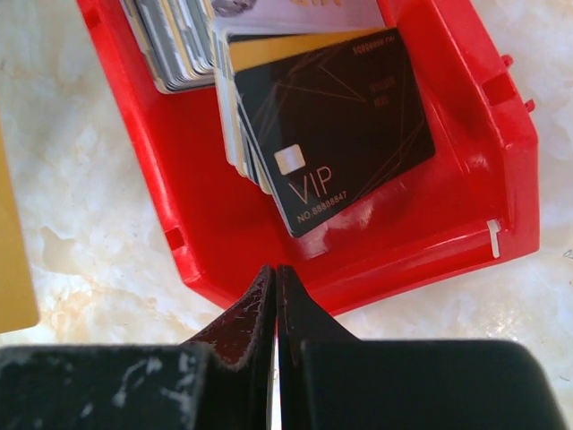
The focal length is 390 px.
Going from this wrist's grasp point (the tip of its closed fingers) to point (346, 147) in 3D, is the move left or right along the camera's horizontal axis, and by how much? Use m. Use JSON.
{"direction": "right", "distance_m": 0.026}

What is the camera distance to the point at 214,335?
3.17 inches

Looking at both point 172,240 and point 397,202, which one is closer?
point 172,240

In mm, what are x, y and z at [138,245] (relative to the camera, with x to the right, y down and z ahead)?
(-91, 19, 239)

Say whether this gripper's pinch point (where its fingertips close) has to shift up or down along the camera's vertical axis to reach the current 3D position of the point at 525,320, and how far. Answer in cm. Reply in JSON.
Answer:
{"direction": "down", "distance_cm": 2.7}

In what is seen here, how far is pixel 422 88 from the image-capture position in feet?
0.585

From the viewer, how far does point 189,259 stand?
138mm

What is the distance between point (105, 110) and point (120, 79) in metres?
0.112

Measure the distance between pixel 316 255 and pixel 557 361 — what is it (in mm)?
120

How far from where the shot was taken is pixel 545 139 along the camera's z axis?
169mm

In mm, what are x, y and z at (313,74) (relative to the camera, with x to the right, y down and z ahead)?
(10, -53, 146)

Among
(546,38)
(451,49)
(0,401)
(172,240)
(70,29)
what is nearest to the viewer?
(0,401)

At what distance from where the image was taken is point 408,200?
0.187m

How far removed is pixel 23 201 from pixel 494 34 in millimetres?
300

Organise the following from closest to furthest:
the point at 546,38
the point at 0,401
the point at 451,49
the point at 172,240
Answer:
the point at 0,401, the point at 451,49, the point at 172,240, the point at 546,38

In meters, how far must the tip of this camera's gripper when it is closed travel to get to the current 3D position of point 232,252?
0.023

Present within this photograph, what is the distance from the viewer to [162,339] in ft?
0.779

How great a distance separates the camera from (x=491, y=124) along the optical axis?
0.107 m

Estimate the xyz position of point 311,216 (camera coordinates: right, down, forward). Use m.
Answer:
(0.009, 0.001, 0.148)

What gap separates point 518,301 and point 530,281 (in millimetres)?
10

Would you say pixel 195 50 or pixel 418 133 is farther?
pixel 418 133

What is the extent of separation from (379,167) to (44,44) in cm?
23.6

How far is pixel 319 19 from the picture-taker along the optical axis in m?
0.160

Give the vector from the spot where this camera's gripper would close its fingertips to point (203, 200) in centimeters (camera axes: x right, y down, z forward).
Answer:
(-3.0, -2.7, 0.4)

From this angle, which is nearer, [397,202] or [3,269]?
[3,269]

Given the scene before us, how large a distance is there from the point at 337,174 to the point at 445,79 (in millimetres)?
51

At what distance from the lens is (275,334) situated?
0.294 feet
